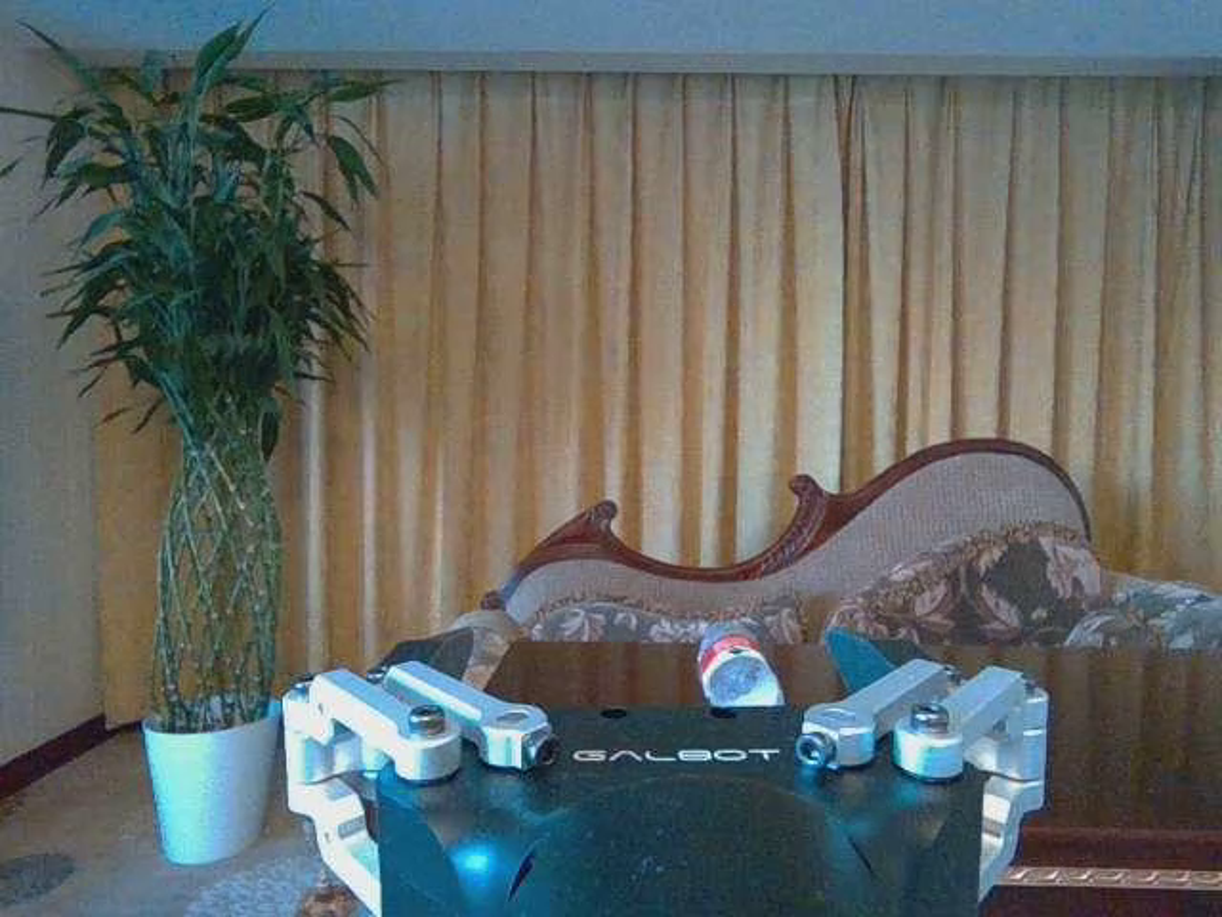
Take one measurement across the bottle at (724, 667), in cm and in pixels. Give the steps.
True size ~ 6.6 cm
Edge pixels: (699, 672), (768, 661)
Size in pixels = sqrt((768 - 699)**2 + (672 - 661)**2) = 70 px
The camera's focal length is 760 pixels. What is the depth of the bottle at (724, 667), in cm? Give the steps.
Depth = focal length * true size / size in pixels = 760 * 6.6 / 70 = 71.7 cm
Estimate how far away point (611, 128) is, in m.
2.62
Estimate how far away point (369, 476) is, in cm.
264.4
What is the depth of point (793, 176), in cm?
263.0
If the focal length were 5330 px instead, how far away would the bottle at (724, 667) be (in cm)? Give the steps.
Depth = focal length * true size / size in pixels = 5330 * 6.6 / 70 = 502.5 cm
